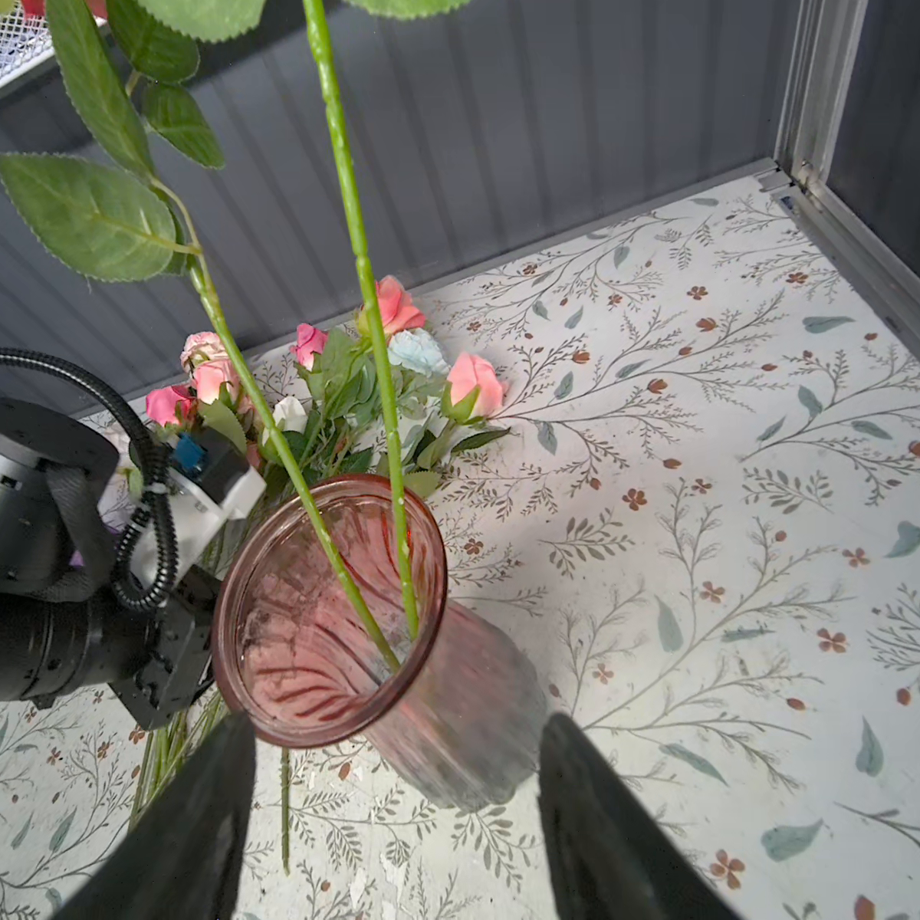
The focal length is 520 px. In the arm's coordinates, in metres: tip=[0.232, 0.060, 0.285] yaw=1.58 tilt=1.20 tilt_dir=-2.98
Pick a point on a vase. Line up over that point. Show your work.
Vase: pixel (293, 649)
Where the gripper would land: (572, 855)
Gap right in the image ≈ -0.082 m
Gap up in the image ≈ 0.059 m
Image right, in the arm's axes = (cos(yaw), sin(yaw)) = (cos(1.58), sin(1.58)) = (-0.009, 1.000)
Image up, in the arm's axes = (-sin(yaw), cos(yaw)) = (-1.000, -0.009)
Move = gap right × image right + gap up × image up = -0.082 × (-0.009, 1.000) + 0.059 × (-1.000, -0.009) = (-0.058, -0.083) m
New position = tip + move = (0.232, 0.060) + (-0.058, -0.083) = (0.174, -0.023) m
Distance to move = √((-0.058)² + (-0.083)²) = 0.101 m
Lined up before moving (within 0.02 m)? 0.101 ≥ 0.02, so no
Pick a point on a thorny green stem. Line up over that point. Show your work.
Thorny green stem: pixel (201, 276)
Where the gripper would land: (572, 855)
Gap right in the image ≈ -0.067 m
Gap up in the image ≈ 0.149 m
Image right, in the arm's axes = (cos(yaw), sin(yaw)) = (cos(1.58), sin(1.58)) = (-0.009, 1.000)
Image up, in the arm's axes = (-sin(yaw), cos(yaw)) = (-1.000, -0.009)
Move = gap right × image right + gap up × image up = -0.067 × (-0.009, 1.000) + 0.149 × (-1.000, -0.009) = (-0.148, -0.068) m
New position = tip + move = (0.232, 0.060) + (-0.148, -0.068) = (0.084, -0.008) m
Distance to move = √((-0.148)² + (-0.068)²) = 0.163 m
Lined up before moving (within 0.02 m)? 0.163 ≥ 0.02, so no
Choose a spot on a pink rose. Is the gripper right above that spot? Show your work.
Pink rose: pixel (471, 375)
Where the gripper would land: (572, 855)
Gap right in the image ≈ -0.010 m
Gap up in the image ≈ 0.327 m
Image right, in the arm's axes = (cos(yaw), sin(yaw)) = (cos(1.58), sin(1.58)) = (-0.009, 1.000)
Image up, in the arm's axes = (-sin(yaw), cos(yaw)) = (-1.000, -0.009)
Move = gap right × image right + gap up × image up = -0.010 × (-0.009, 1.000) + 0.327 × (-1.000, -0.009) = (-0.327, -0.013) m
New position = tip + move = (0.232, 0.060) + (-0.327, -0.013) = (-0.095, 0.047) m
Distance to move = √((-0.327)² + (-0.013)²) = 0.327 m
Lined up (within 0.02 m)? 0.327 ≥ 0.02, so no
